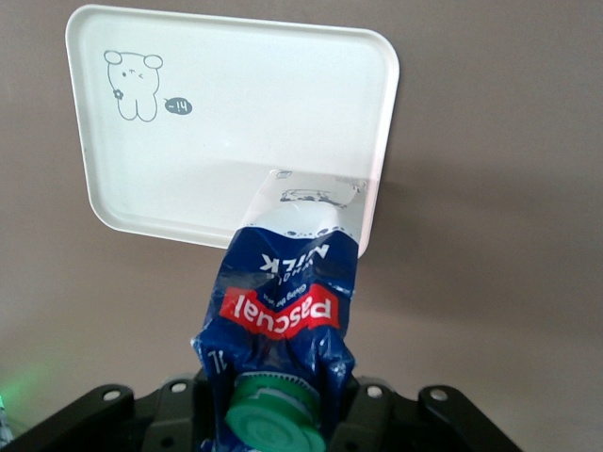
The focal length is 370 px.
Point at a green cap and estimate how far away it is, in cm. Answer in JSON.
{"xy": [273, 411], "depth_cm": 11.3}
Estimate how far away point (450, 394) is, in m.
0.11
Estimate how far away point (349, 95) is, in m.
0.33
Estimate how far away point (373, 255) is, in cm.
38.5
